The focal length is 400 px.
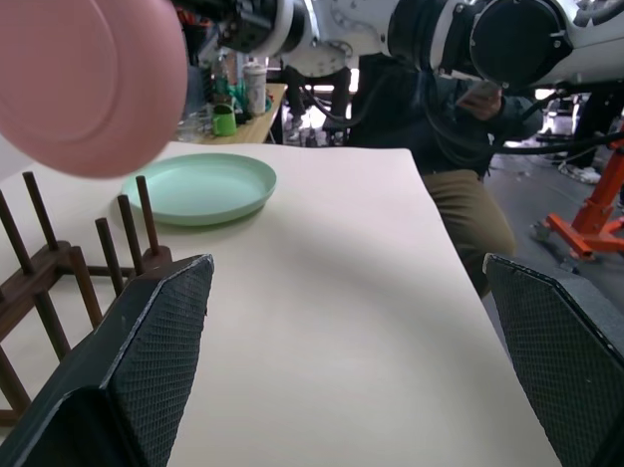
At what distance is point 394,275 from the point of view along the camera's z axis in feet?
1.250

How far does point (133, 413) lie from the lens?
0.061 m

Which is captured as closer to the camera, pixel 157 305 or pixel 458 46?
pixel 157 305

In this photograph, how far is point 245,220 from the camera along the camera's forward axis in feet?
1.538

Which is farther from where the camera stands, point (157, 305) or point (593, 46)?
point (593, 46)

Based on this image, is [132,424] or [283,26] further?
[283,26]

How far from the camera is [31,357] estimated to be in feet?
0.923

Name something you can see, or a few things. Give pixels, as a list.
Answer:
- seated person [463, 162]

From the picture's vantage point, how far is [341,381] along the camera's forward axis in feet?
0.898

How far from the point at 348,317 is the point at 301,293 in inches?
1.98

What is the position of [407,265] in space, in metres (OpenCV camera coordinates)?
(0.096, 0.032, 0.397)

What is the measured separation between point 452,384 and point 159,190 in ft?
1.420

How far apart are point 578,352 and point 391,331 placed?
0.257 m

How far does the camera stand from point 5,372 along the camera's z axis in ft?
0.730

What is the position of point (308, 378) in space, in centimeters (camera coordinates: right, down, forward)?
(-0.2, 10.2, 27.6)

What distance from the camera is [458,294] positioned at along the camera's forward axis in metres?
0.358

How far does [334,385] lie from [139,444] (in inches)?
8.84

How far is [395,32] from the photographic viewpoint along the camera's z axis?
32.5 centimetres
